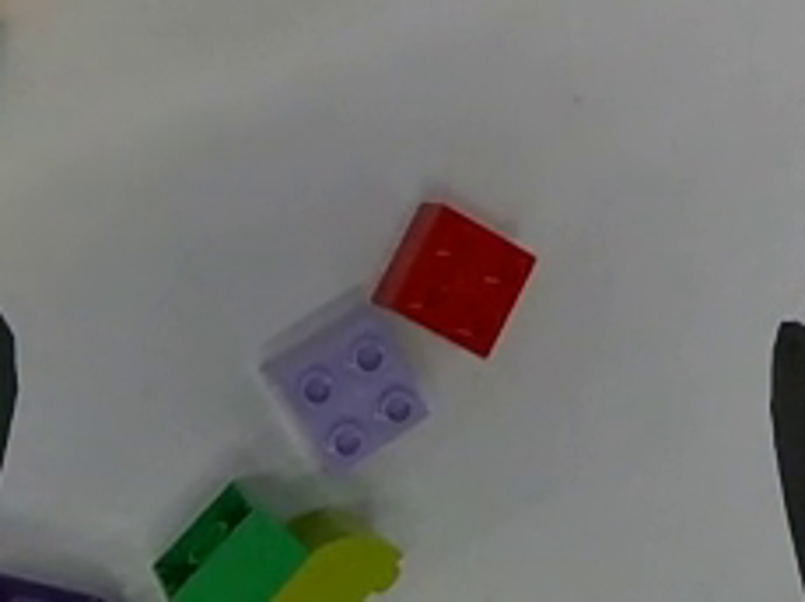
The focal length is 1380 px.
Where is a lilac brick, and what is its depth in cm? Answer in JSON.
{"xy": [344, 379], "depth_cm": 35.7}
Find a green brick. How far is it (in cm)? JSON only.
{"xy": [225, 568], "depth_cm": 33.6}
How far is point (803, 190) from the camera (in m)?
0.424
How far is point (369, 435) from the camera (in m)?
0.359
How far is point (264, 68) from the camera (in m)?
0.368
